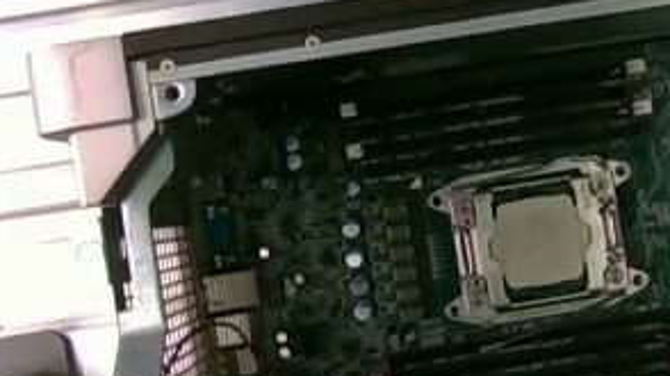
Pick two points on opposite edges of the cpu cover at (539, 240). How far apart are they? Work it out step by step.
True size: about 8.2 cm
Opposite edges: (456, 254), (618, 227)
Size in the image = sqrt((618 - 456)^2 + (254 - 227)^2) = 164 px
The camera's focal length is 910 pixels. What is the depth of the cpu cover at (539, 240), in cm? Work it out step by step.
Depth = focal length * true size / size in the image = 910 * 8.2 / 164 = 45.5 cm
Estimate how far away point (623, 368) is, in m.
0.452
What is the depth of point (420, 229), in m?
0.454
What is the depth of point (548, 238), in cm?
44.9
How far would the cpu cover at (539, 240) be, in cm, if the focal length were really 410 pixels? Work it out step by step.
Depth = focal length * true size / size in the image = 410 * 8.2 / 164 = 20.5 cm
